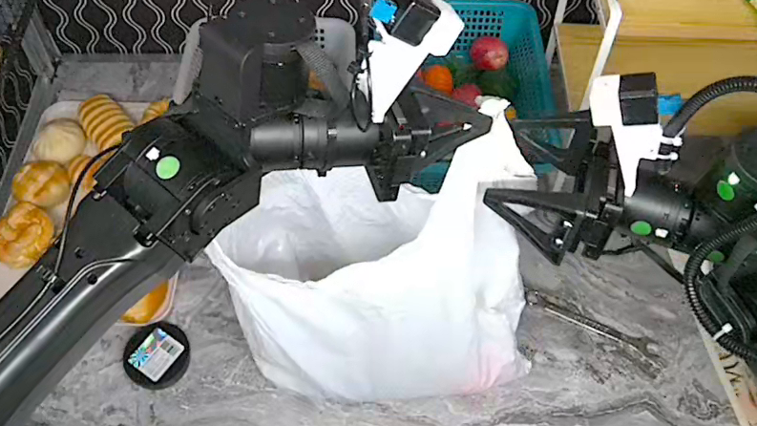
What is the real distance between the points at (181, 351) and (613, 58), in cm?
63.1
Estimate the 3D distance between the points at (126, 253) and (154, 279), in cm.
3.3
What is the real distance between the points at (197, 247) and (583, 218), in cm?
28.1
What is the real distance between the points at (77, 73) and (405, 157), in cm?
90.5
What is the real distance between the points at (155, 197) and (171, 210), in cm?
1.7
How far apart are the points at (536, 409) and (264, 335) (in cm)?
35.8
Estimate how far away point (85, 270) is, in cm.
42.2
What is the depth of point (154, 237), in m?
0.424
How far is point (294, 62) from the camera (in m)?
0.446
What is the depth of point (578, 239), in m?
0.543
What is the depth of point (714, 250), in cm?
55.6
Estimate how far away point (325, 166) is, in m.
0.517
